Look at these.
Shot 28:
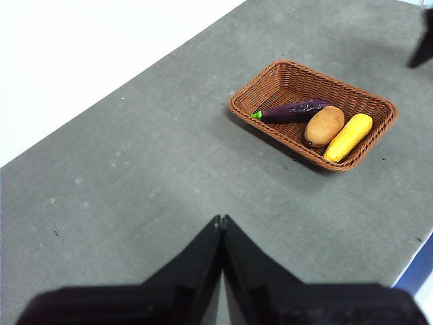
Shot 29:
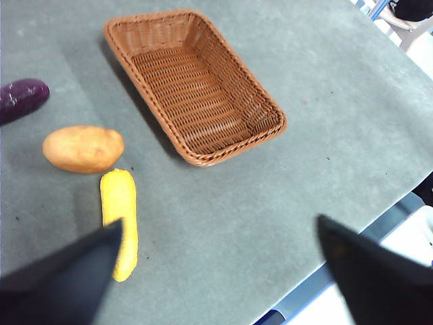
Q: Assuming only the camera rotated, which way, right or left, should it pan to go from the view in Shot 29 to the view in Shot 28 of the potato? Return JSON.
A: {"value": "left"}
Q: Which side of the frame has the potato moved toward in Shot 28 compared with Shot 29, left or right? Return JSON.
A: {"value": "right"}
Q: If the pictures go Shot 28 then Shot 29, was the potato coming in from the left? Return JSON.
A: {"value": "no"}
